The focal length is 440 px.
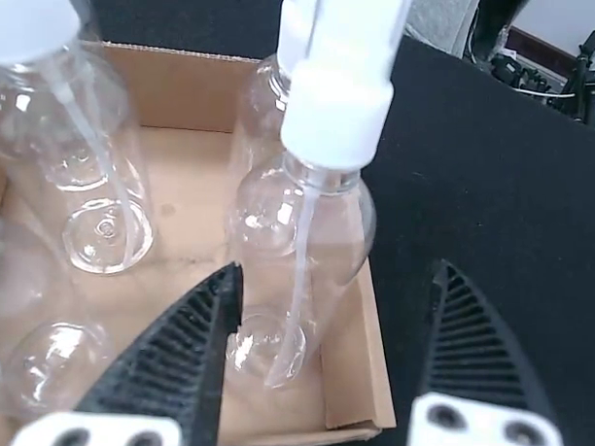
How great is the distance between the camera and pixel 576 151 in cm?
28.3

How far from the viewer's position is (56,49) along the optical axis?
0.104 meters

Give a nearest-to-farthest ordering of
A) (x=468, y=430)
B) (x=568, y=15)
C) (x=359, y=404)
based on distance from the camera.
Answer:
(x=468, y=430), (x=359, y=404), (x=568, y=15)

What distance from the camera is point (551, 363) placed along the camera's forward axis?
212mm

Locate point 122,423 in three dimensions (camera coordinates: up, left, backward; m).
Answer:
(-0.037, 0.032, -0.082)

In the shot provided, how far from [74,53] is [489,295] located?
206 mm

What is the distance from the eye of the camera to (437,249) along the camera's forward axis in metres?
0.231

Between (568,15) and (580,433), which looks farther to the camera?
(568,15)

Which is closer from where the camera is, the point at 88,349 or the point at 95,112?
the point at 95,112

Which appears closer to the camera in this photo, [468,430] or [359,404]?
[468,430]

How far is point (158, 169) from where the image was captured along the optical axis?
0.222 metres

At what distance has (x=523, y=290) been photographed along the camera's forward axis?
22.8 centimetres

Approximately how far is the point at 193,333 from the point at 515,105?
27.4cm

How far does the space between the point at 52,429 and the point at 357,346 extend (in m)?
0.103

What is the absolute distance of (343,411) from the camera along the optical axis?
0.543ft

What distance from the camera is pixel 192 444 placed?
8.4 cm

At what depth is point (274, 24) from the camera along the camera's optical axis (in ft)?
0.943

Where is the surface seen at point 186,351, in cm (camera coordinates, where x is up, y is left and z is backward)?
(-2.8, 2.5, -9.8)

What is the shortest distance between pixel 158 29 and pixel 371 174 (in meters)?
0.157

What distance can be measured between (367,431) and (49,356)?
0.124 metres

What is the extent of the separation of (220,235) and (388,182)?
99 millimetres

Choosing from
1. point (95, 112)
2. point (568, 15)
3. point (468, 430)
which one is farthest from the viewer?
point (568, 15)

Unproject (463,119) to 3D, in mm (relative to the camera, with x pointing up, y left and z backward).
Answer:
(66, -104, -279)
